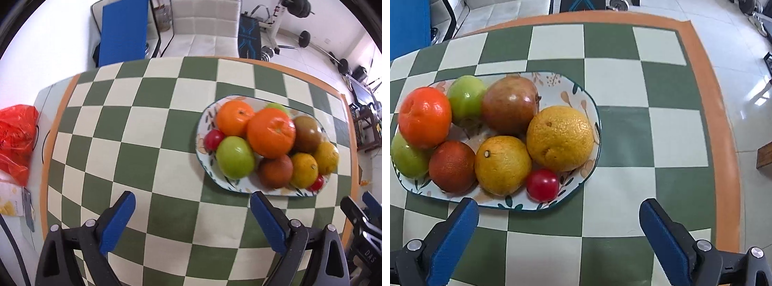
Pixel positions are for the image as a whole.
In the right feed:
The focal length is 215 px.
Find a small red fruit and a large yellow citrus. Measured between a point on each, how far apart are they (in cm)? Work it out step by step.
Small red fruit: at (542, 185), depth: about 18.8 cm
Large yellow citrus: at (560, 138), depth: about 17.1 cm
Gap across the image: about 4.4 cm
Depth gap = 18.8 - 17.1 = 1.7 cm
Total distance = sqrt(gap across the image^2 + depth gap^2) = sqrt(4.4^2 + 1.7^2) = 4.7 cm
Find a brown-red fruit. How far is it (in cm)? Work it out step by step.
Pixel: (510, 104)
Opposite edges: (493, 130), (526, 78)
Size in pixels = sqrt((526 - 493)^2 + (130 - 78)^2) = 62 px
Real size: about 6.1 cm
Distance = focal length * real size / size in pixels = 215 * 6.1 / 62 = 21.2 cm
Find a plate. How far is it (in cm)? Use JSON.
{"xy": [577, 92], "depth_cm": 23.1}
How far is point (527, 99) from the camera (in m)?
0.197
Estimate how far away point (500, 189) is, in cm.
18.4
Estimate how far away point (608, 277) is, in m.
0.186
